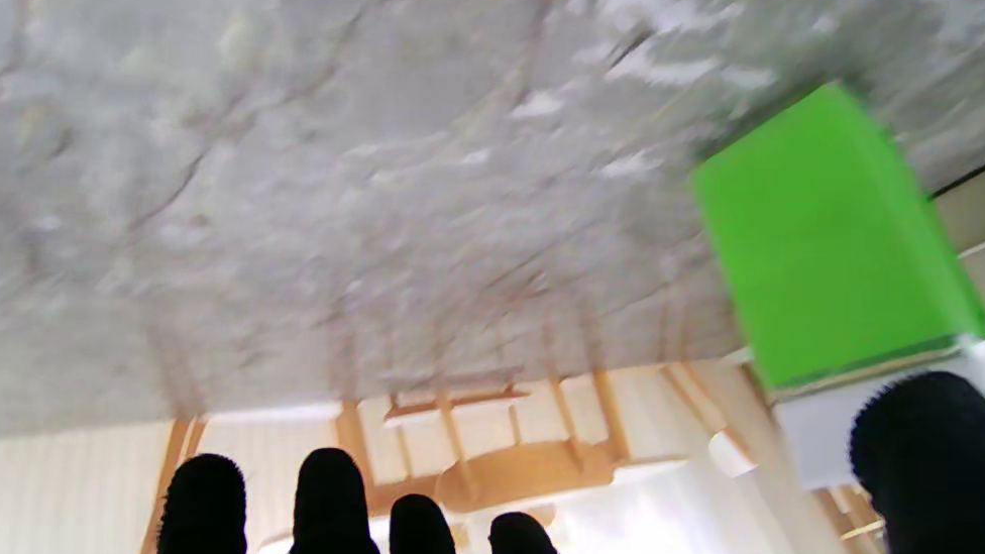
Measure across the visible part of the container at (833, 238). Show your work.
True size ≈ 9.4 cm
Opposite edges: (781, 112), (885, 369)
Size in the image = √((885 - 781)² + (369 - 112)²) = 277 px
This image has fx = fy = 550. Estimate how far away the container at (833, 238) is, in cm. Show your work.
Distance = focal length · true size / size in the image = 550 · 9.4 / 277 = 18.7 cm
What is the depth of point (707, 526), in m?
0.540
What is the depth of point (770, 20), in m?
0.163
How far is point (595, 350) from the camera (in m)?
0.522
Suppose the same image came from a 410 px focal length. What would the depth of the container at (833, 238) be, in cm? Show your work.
Distance = focal length · true size / size in the image = 410 · 9.4 / 277 = 13.9 cm
